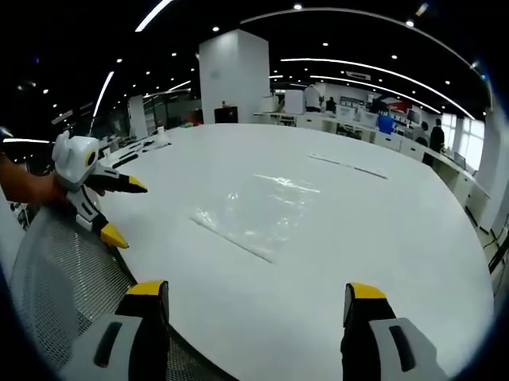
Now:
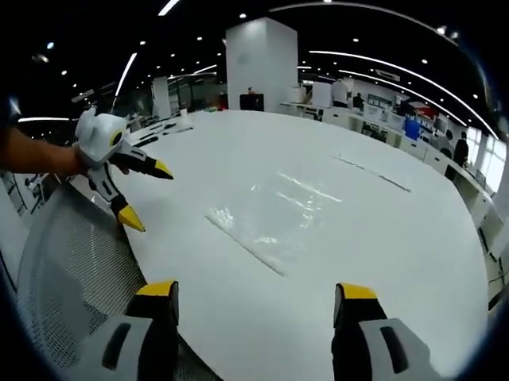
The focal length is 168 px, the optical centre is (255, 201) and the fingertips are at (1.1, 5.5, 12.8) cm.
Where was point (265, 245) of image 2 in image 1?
[252, 237]
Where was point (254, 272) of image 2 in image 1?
[244, 263]
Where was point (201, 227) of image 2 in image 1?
[186, 228]
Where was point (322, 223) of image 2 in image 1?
[305, 214]
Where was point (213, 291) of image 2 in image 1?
[204, 285]
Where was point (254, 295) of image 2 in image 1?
[246, 284]
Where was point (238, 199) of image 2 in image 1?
[220, 200]
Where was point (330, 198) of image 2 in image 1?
[312, 191]
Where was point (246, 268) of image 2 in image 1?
[236, 260]
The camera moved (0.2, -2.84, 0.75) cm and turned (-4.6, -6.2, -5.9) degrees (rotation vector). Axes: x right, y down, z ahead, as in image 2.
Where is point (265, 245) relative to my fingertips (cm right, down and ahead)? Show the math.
Match in image 1: (252, 237)
Lens distortion: small
Corrected for the turn = (252, 237) rotated by (4.6, 6.2, 5.9) degrees = (267, 224)
Shift in y = 224 - 245 = -21 px
Pixels from centre = 224 - 201 = 23 px
Depth = (focal length * move down - pixels from centre * move ahead) / shift = (168 * (-2.84) - 23 * 0.75) / (-21) = (-477.12 - 17.25) / (-21) = -494.37 / (-21) = 23.5 cm
Right of the camera = (x - centre x) * depth / focal length = (265 - 255) * 23.5 / 168 = 1.4 cm
Down from the camera = (y - centre y) * depth / focal length = (245 - 201) * 23.5 / 168 = 6.2 cm
Offset = (right, down, depth) - fingertips = (1.4, 6.2, 23.5) - (1.1, 5.5, 12.8) = (0.3, 0.7, 10.7) cm
If I closed now, would that point be between the fingertips? no
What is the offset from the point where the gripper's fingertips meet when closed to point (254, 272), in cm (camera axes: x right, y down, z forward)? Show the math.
Match in image 1: (244, 263)
Lens distortion: small
Corrected for the turn = (244, 263) rotated by (4.6, 6.2, 5.9) degrees = (257, 247)
Shift in y = 247 - 272 = -25 px
Pixels from centre = 247 - 201 = 46 px
Depth = (focal length * move down - pixels from centre * move ahead) / shift = (168 * (-2.84) - 46 * 0.75) / (-25) = (-477.12 - 34.5) / (-25) = -511.62 / (-25) = 20.5 cm
Right of the camera ≈ 0.0 cm
Down from the camera ≈ 9.2 cm
Offset = (right, down, depth) - fingertips = (0.0, 9.2, 20.5) - (1.1, 5.5, 12.8) = (-1.1, 3.7, 7.7) cm
If I closed now, would that point be between the fingertips? no
